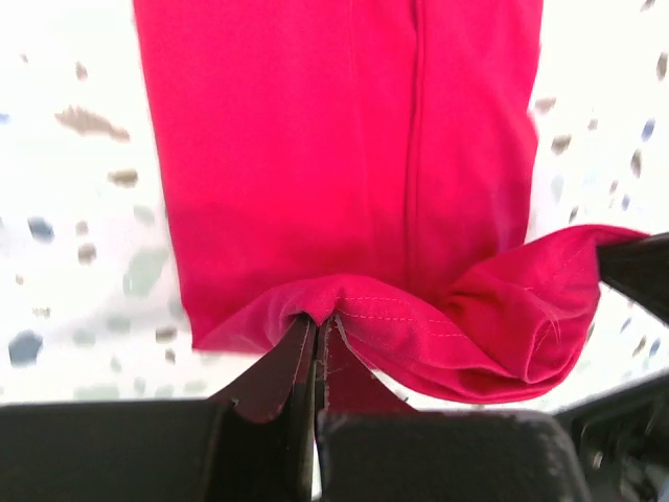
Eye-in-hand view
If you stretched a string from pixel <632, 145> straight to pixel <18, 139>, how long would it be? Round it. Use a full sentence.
The straight-line distance between pixel <632, 145> and pixel <18, 139> is 38 cm.
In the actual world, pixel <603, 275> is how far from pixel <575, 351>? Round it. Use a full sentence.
A straight line from pixel <603, 275> to pixel <575, 351> would be 5 cm long.
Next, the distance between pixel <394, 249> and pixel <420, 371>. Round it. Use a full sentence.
The estimated distance from pixel <420, 371> to pixel <394, 249> is 10 cm.
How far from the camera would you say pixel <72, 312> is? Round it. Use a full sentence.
From the viewpoint of this photo, pixel <72, 312> is 19 cm away.
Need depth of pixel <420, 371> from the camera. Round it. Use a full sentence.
Seen from the camera, pixel <420, 371> lies at a depth of 15 cm.
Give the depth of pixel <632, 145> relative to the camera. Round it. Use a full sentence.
Relative to the camera, pixel <632, 145> sits at a depth of 30 cm.
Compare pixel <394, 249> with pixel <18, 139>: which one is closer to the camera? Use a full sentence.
From the camera's viewpoint, the closer of pixel <394, 249> and pixel <18, 139> is pixel <18, 139>.
